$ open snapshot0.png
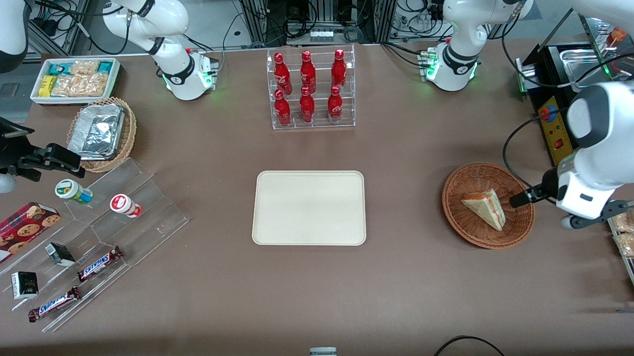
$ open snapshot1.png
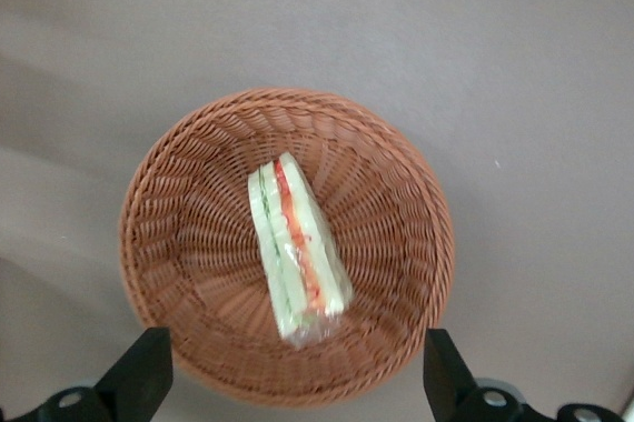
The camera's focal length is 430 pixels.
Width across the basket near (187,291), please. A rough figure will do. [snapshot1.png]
I'd say 11 inches.

